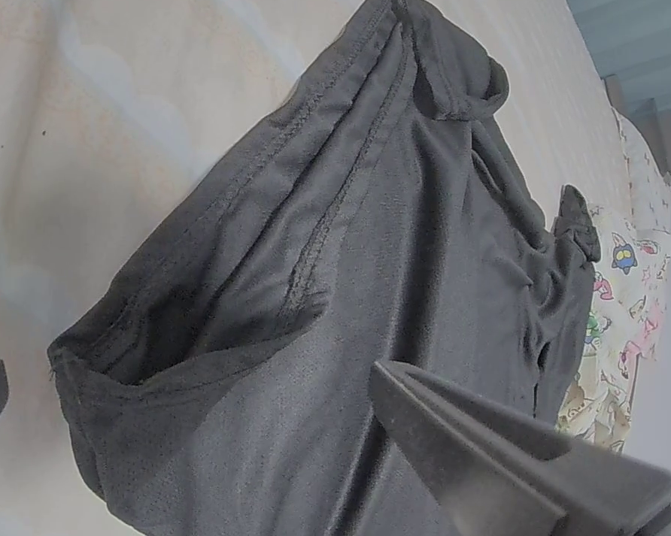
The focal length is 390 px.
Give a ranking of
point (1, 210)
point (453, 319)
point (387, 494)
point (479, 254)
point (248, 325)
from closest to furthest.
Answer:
point (1, 210) → point (248, 325) → point (387, 494) → point (453, 319) → point (479, 254)

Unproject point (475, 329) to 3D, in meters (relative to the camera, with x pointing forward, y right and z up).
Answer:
(0.297, 0.102, -0.045)

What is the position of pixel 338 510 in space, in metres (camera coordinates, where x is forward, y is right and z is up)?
(0.202, 0.009, -0.126)

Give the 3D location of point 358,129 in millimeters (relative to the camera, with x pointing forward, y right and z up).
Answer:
(196, 14, 68)

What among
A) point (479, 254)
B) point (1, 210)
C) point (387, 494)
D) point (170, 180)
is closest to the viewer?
point (1, 210)

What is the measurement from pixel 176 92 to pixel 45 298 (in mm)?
90

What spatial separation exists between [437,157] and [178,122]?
16.9cm

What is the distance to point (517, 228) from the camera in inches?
14.20

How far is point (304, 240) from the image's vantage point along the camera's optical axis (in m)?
0.17

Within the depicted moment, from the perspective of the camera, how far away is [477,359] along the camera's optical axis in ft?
0.99

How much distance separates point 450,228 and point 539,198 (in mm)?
251

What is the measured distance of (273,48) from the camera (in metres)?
0.16

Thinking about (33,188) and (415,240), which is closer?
(33,188)

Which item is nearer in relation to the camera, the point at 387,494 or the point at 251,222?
the point at 251,222

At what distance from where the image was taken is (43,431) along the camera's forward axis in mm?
97

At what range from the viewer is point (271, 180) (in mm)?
160

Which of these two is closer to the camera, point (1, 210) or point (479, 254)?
point (1, 210)

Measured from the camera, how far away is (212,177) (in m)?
0.14

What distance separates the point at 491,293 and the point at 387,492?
16.4 cm

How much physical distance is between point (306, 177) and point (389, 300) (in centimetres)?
8.3

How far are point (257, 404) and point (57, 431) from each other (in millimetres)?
78

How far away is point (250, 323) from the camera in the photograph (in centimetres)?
15.2

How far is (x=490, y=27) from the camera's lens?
38.4 centimetres
